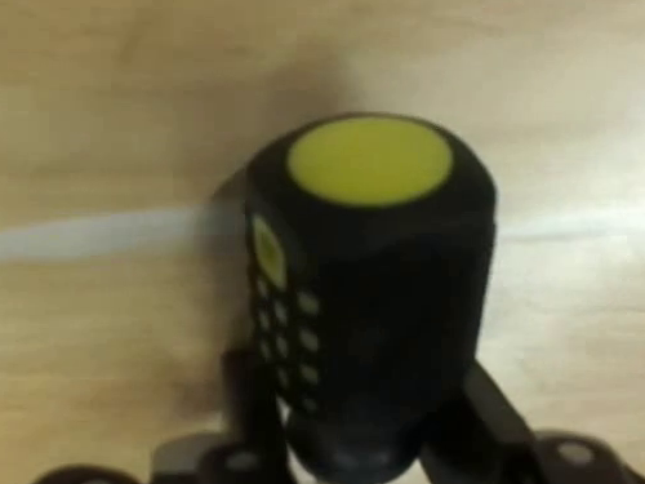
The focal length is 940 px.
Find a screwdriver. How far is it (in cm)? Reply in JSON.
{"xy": [376, 272], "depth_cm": 12.4}
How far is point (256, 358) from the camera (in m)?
0.153
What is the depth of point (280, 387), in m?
0.148
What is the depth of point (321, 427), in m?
0.147
